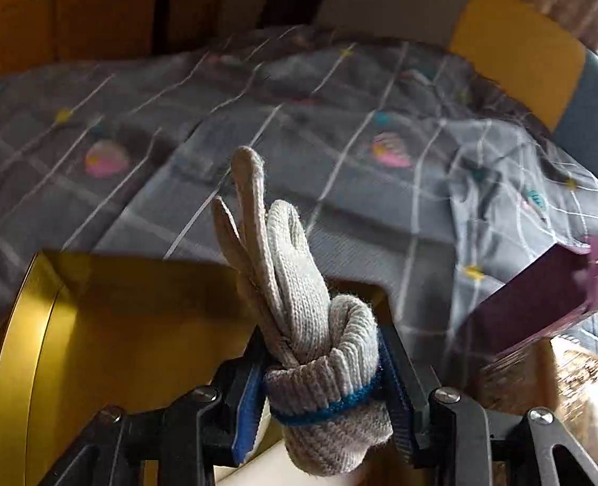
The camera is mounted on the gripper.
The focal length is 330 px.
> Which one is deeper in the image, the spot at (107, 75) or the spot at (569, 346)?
the spot at (107, 75)
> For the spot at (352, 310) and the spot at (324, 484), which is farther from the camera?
the spot at (324, 484)
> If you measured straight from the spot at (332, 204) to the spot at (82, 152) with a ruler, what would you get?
~0.316m
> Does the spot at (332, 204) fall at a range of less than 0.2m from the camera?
no
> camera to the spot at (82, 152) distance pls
~0.328m
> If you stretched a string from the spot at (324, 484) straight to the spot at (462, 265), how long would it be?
~0.279m
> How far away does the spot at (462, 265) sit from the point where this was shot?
~0.341m
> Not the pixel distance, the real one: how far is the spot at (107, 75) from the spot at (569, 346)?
~0.709m
